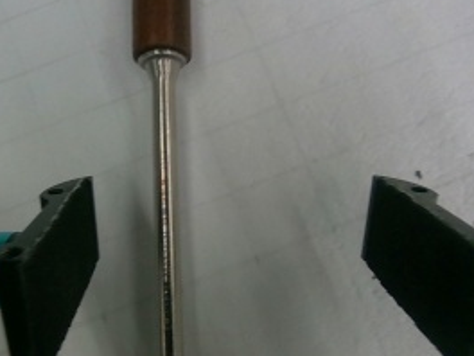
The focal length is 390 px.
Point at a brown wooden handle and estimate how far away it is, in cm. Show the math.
Pixel: (167, 38)
Edge pixels: (133, 15), (189, 15)
Apparent span = 189 - 133 = 56 px
Physical span ≈ 1.6 cm
Depth = focal length * physical span / apparent span = 390 * 1.6 / 56 = 11.1 cm
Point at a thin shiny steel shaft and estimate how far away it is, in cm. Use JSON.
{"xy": [162, 63], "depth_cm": 11.3}
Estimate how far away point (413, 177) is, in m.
0.113
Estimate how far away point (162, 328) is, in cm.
10.7
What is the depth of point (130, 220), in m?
0.116
